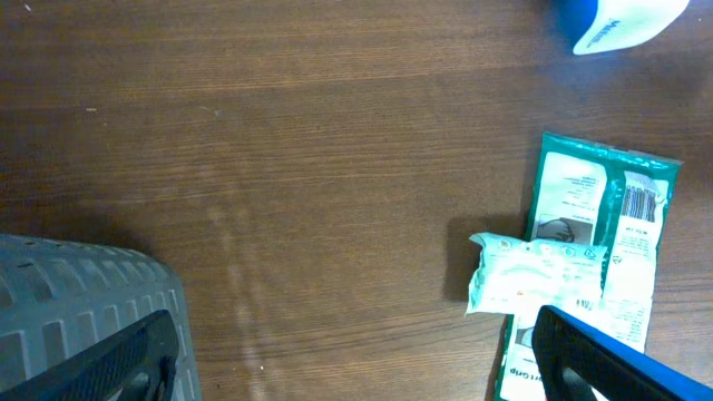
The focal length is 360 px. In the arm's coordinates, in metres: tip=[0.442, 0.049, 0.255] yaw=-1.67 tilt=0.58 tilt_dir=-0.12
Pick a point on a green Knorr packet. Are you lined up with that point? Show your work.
Green Knorr packet: pixel (605, 185)
Spot straight below the gripper: (352, 268)
Offset right in the picture ≈ 0.250 m
Offset up in the picture ≈ 0.083 m
Picture right, in the arm's axes = (cos(yaw), sin(yaw)) = (cos(-1.67), sin(-1.67)) = (-0.099, -0.995)
Picture up, in the arm's axes = (-sin(yaw), cos(yaw)) = (0.995, -0.099)
Move = offset right * picture right + offset up * picture up = 0.250 * (-0.099, -0.995) + 0.083 * (0.995, -0.099) = (0.058, -0.257) m
New position = tip + move = (0.442, 0.049) + (0.058, -0.257) = (0.500, -0.208) m
Distance to move = sqrt(0.058^2 + (-0.257)^2) = 0.263 m
Lined up (within 0.02 m)? 0.263 >= 0.02, so no
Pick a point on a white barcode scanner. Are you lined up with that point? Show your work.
White barcode scanner: pixel (625, 21)
Spot straight below the gripper: (352, 268)
Offset right in the picture ≈ 0.256 m
Offset up in the picture ≈ 0.235 m
Picture right, in the arm's axes = (cos(yaw), sin(yaw)) = (cos(-1.67), sin(-1.67)) = (-0.099, -0.995)
Picture up, in the arm's axes = (-sin(yaw), cos(yaw)) = (0.995, -0.099)
Move = offset right * picture right + offset up * picture up = 0.256 * (-0.099, -0.995) + 0.235 * (0.995, -0.099) = (0.208, -0.278) m
New position = tip + move = (0.442, 0.049) + (0.208, -0.278) = (0.650, -0.229) m
Distance to move = sqrt(0.208^2 + (-0.278)^2) = 0.347 m
Lined up (within 0.02 m)? 0.347 >= 0.02, so no
